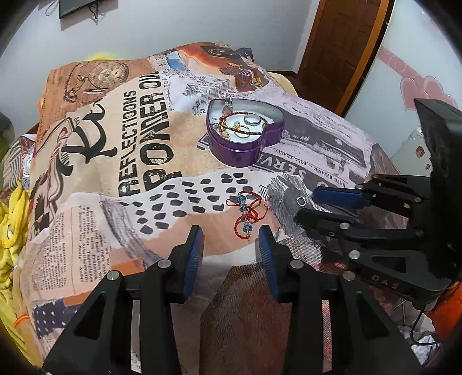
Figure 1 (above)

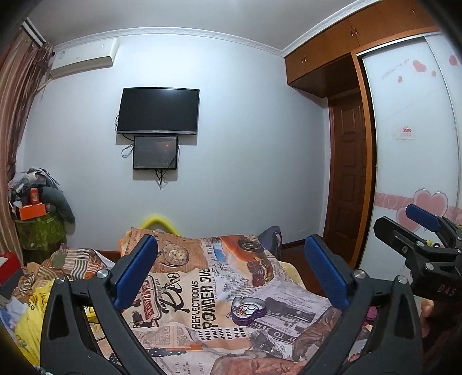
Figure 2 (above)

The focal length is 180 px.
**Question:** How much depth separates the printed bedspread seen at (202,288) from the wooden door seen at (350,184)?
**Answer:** 49.5 in

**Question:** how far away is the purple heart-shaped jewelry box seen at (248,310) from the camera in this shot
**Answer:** 15.8 in

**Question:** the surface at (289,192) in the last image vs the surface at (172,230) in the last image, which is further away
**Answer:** The surface at (289,192) in the last image

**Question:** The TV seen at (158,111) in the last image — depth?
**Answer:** 53.1 in

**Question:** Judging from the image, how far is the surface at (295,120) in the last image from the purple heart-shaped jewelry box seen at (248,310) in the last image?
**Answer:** 79.3 in

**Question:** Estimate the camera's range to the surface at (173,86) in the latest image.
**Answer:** 56.1 in

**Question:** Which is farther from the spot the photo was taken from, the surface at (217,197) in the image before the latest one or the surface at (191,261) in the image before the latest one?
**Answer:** The surface at (217,197) in the image before the latest one

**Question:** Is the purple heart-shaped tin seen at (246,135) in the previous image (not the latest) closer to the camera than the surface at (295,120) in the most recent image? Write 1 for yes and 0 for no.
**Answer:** 1

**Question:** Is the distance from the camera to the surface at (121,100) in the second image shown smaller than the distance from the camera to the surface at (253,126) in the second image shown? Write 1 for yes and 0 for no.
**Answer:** 1

